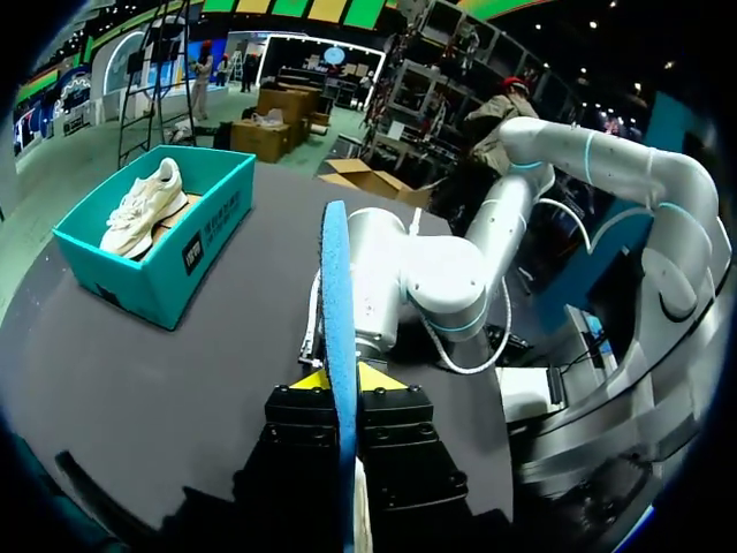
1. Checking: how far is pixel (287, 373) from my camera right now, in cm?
Roughly 32.4 cm
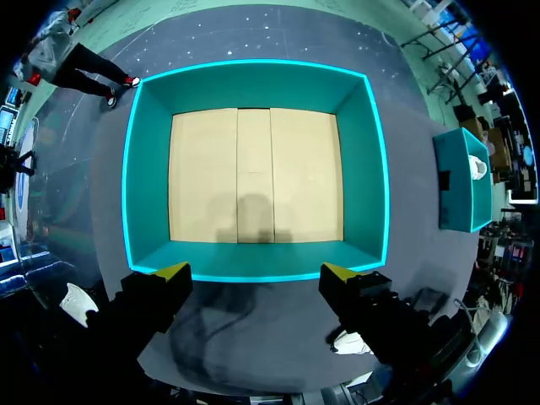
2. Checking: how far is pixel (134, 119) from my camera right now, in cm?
Roughly 19.6 cm
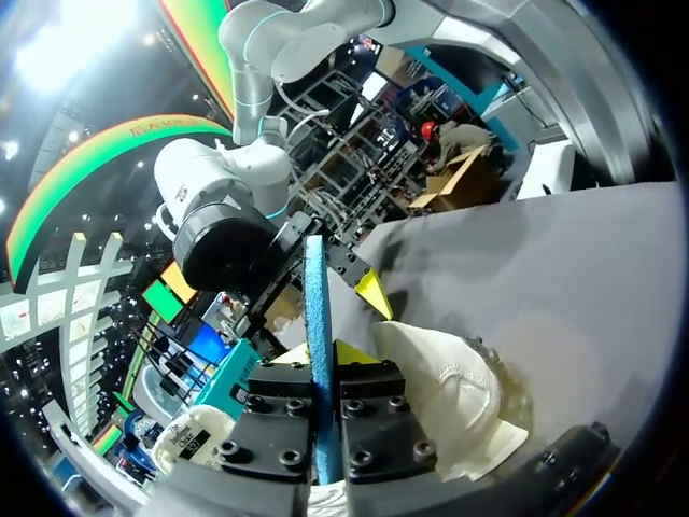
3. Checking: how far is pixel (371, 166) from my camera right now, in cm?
Roughly 232.0 cm
